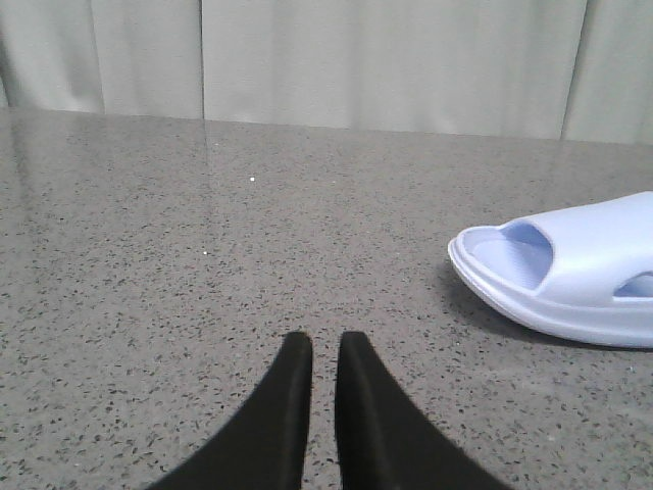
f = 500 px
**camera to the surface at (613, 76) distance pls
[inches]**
23 in

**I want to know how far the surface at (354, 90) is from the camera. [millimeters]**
607 mm

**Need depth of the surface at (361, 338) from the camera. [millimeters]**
110 mm

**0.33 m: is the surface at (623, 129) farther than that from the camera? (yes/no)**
yes

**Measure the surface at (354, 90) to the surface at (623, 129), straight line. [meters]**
0.33 m

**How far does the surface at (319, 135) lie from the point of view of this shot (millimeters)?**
586 mm

